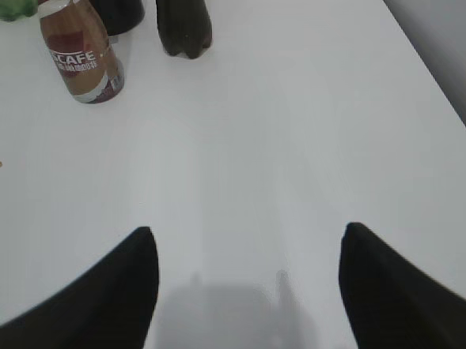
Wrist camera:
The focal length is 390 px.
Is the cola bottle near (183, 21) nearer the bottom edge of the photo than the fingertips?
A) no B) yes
A) no
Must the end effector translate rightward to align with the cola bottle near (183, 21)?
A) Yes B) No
B) No
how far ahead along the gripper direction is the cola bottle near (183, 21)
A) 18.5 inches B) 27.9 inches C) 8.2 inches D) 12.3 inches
D) 12.3 inches
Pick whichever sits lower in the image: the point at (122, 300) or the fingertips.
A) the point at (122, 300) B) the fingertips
A) the point at (122, 300)
